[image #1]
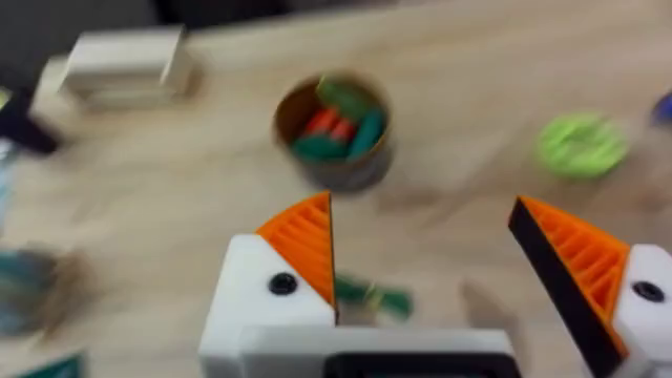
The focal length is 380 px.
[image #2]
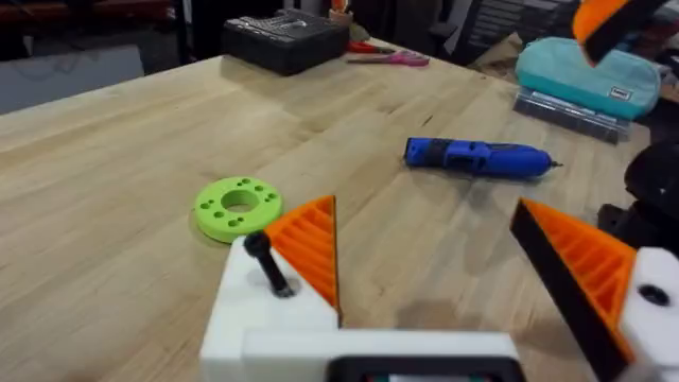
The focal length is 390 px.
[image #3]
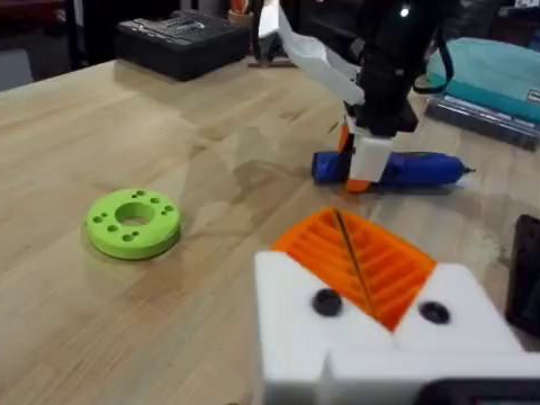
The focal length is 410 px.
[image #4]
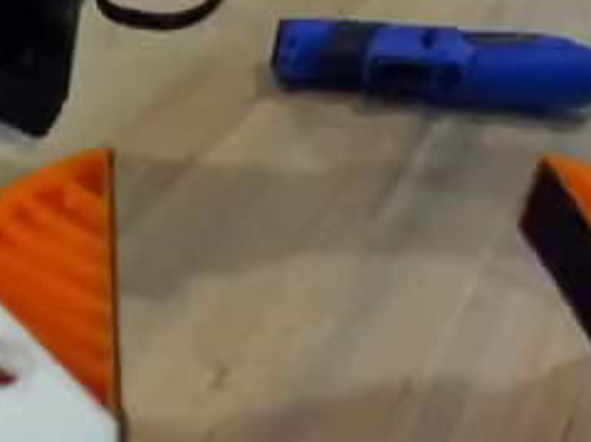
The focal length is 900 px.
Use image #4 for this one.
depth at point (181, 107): 19.6 inches.
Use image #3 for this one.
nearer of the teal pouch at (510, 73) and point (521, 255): Point (521, 255).
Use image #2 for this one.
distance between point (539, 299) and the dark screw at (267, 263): 13.5 inches.
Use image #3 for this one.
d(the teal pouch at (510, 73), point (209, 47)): 20.5 inches.
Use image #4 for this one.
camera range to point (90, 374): 4.4 inches.
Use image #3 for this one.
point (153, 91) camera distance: 26.3 inches.
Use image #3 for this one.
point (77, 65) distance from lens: 109.5 inches.
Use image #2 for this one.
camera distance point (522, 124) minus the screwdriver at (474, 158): 7.3 inches.
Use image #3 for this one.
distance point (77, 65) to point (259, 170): 109.3 inches.
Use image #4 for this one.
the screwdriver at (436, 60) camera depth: 21.3 inches.
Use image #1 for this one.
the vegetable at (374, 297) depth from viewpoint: 17.1 inches.
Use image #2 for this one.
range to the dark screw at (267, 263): 5.0 inches.
